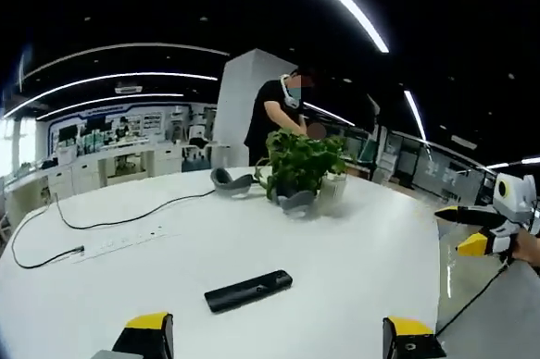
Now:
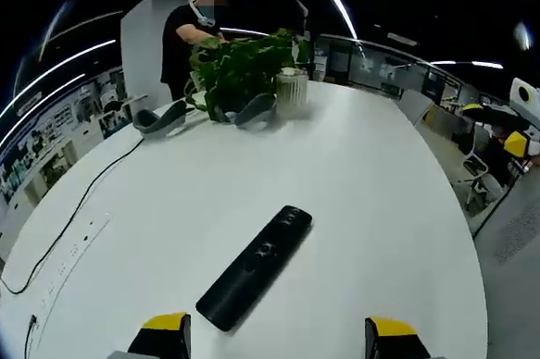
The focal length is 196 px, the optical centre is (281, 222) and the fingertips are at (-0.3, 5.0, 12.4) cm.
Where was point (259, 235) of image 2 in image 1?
[258, 278]
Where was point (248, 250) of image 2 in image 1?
[249, 282]
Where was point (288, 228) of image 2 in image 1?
[276, 281]
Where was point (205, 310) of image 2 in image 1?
[208, 299]
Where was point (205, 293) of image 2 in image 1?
[213, 290]
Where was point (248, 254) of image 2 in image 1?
[248, 284]
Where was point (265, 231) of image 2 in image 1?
[262, 277]
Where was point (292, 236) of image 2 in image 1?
[275, 286]
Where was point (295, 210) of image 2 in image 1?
[284, 273]
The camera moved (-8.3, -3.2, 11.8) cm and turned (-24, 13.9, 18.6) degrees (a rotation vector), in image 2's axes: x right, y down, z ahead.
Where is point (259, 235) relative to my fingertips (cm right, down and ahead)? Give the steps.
In image 1: (258, 278)
Lens distortion: small
Without the rotation = (258, 278) rotated by (24, -13.9, -18.6) degrees = (216, 208)
Parallax in x = 216 - 259 = -43 px
Pixels from centre = 216 - 281 = -65 px
Depth = (focal length * move right - pixels from centre * move ahead) / parallax = (196 * (-8.3) - (-65) * 11.8) / (-43) = (-1626.8 - (-767)) / (-43) = -859.8 / (-43) = 20.0 cm
Right of the camera = (x - centre x) * depth / focal length = (259 - 281) * 20.0 / 196 = -2.2 cm
Down from the camera = (y - centre y) * depth / focal length = (235 - 222) * 20.0 / 196 = 1.3 cm
Offset = (right, down, depth) - fingertips = (-2.2, 1.3, 20.0) - (-0.3, 5.0, 12.4) = (-1.9, -3.7, 7.6) cm
Between the fingers? no
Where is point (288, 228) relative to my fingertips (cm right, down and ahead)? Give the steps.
In image 1: (276, 281)
Lens distortion: small
Without the rotation = (276, 281) rotated by (24, -13.9, -18.6) degrees = (234, 205)
Parallax in x = 234 - 288 = -54 px
Pixels from centre = 234 - 281 = -47 px
Depth = (focal length * move right - pixels from centre * move ahead) / parallax = (196 * (-8.3) - (-47) * 11.8) / (-54) = (-1626.8 - (-554.6)) / (-54) = -1072.2 / (-54) = 19.9 cm
Right of the camera = (x - centre x) * depth / focal length = (288 - 281) * 19.9 / 196 = 0.7 cm
Down from the camera = (y - centre y) * depth / focal length = (228 - 222) * 19.9 / 196 = 0.6 cm
Offset = (right, down, depth) - fingertips = (0.7, 0.6, 19.9) - (-0.3, 5.0, 12.4) = (1.0, -4.4, 7.5) cm
Between the fingers? no
